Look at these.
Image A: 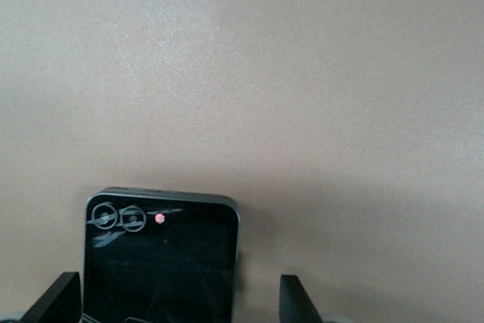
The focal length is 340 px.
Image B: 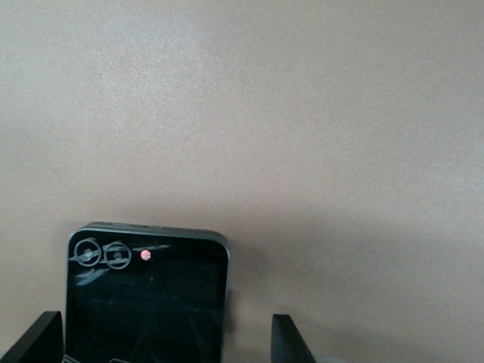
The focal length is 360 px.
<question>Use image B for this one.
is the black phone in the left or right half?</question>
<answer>Left</answer>
